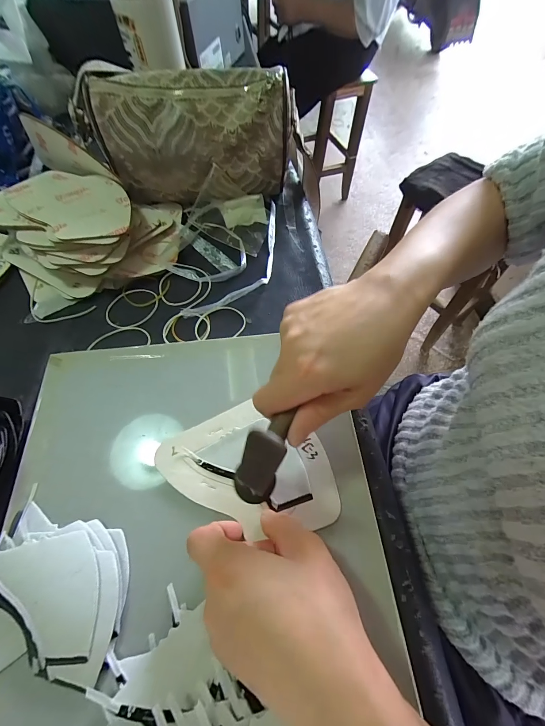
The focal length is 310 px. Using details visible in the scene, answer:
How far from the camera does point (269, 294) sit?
14.82 inches

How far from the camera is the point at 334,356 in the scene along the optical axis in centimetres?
18.6

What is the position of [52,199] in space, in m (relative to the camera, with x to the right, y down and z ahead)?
(-0.253, -0.189, 0.362)

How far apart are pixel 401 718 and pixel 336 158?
1855 mm

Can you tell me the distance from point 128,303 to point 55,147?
21.6cm

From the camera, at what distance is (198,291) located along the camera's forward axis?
0.381 metres

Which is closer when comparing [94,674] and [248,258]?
[94,674]

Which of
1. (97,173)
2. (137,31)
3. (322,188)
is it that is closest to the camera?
(97,173)

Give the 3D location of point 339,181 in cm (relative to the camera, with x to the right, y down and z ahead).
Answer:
(34.3, -92.8, 160.9)

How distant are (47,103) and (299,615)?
0.790 m

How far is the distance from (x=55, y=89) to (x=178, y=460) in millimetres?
682

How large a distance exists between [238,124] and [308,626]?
455 millimetres

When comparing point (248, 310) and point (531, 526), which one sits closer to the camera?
point (531, 526)

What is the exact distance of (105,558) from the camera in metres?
0.224

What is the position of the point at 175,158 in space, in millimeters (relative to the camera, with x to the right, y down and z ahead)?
(-117, -246, 378)

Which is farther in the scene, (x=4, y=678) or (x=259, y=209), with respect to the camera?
(x=259, y=209)

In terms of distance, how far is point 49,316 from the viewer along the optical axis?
1.191ft

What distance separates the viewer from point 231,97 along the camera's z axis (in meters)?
0.357

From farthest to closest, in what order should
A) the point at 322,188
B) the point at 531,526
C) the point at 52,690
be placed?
the point at 322,188
the point at 52,690
the point at 531,526

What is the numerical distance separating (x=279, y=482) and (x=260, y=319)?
18.2 cm

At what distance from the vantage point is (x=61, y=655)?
0.652ft

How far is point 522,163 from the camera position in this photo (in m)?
0.246

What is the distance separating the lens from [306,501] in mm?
247
